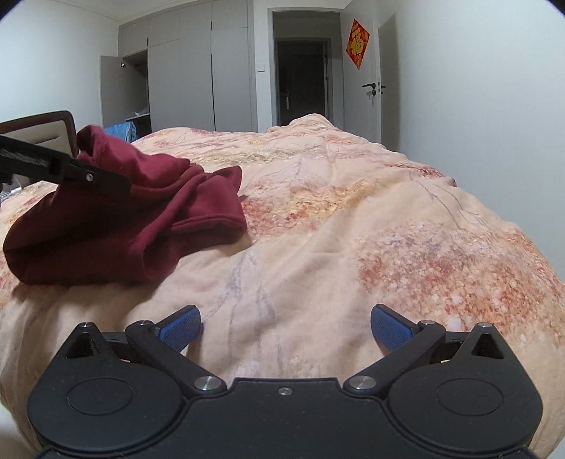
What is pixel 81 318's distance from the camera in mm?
146

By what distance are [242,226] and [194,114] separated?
9.695 feet

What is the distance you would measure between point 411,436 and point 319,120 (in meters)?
1.39

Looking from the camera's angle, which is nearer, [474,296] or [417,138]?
[474,296]

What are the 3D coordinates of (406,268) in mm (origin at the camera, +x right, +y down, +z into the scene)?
(89, 18, 180)

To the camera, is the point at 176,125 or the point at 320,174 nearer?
the point at 320,174

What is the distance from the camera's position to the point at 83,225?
0.17 metres

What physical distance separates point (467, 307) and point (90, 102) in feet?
10.83

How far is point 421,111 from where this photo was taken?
1.79m

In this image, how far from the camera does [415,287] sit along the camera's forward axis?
0.16 metres

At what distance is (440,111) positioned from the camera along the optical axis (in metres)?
1.53

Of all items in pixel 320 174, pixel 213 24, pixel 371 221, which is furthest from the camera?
pixel 213 24

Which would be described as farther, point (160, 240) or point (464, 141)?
point (464, 141)

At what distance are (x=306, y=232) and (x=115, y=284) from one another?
7.04 inches

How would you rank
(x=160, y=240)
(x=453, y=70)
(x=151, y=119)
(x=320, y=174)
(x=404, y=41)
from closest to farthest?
(x=160, y=240) → (x=320, y=174) → (x=453, y=70) → (x=404, y=41) → (x=151, y=119)

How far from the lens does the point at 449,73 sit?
1290 millimetres

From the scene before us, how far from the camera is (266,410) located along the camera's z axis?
0.05m

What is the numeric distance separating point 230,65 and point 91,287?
3021 millimetres

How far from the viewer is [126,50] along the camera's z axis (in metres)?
2.17

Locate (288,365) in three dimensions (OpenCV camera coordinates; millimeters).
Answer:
(1, 65, 130)

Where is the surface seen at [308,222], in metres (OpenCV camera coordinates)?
(0.023, -0.022, 0.270)

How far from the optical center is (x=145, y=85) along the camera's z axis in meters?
2.90

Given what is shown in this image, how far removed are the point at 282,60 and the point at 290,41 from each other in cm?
38.6
